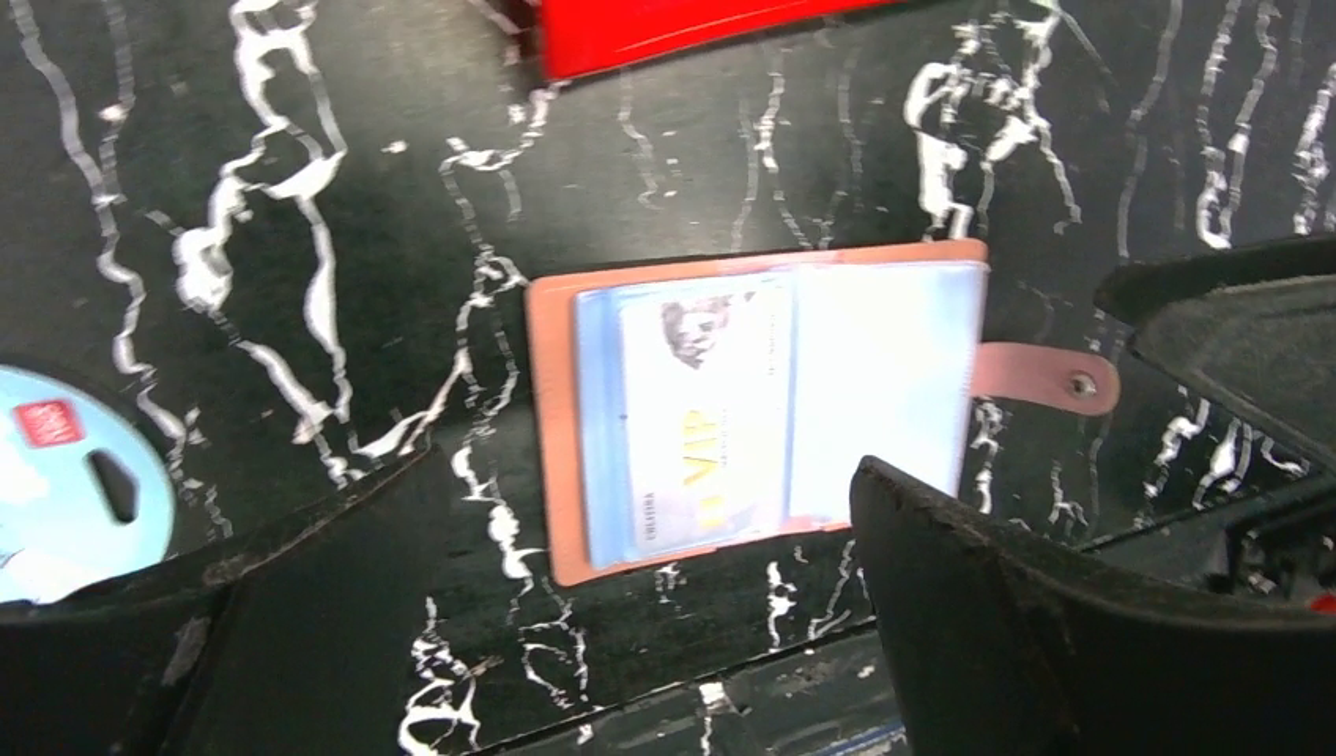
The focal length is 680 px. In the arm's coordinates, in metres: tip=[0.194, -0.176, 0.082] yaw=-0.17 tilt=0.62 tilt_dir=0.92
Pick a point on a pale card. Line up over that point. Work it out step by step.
Pale card: pixel (701, 418)
Going straight down, the gripper lands at: (582, 379)
Gap right in the image ≈ 0.037 m
Gap up in the image ≈ -0.016 m
Image right, in the arm's axes = (cos(yaw), sin(yaw)) = (cos(-0.17), sin(-0.17)) = (0.986, -0.169)
Image up, in the arm's axes = (-sin(yaw), cos(yaw)) = (0.169, 0.986)
Move = gap right × image right + gap up × image up = 0.037 × (0.986, -0.169) + (-0.016) × (0.169, 0.986) = (0.034, -0.022) m
Goal = tip + move = (0.194, -0.176) + (0.034, -0.022) = (0.228, -0.198) m
Distance to move = √(0.034² + (-0.022)²) = 0.040 m
Already lined up (within 0.02 m)? 0.040 ≥ 0.02, so no
